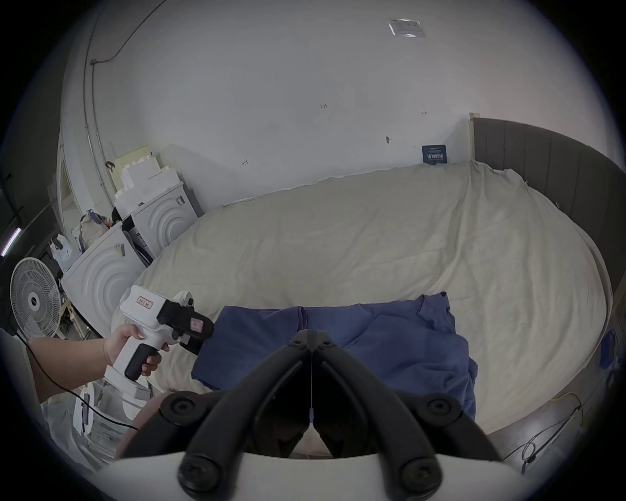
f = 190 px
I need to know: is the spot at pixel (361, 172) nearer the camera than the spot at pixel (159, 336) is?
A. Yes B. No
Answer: B.
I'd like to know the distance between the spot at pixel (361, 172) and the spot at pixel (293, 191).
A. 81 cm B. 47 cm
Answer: B.
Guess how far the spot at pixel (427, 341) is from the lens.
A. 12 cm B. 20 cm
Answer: B.
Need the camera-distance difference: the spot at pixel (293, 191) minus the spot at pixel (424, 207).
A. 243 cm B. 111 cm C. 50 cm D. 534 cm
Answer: C.
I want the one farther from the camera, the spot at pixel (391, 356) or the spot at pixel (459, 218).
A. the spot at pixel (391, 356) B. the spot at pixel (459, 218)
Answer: B.
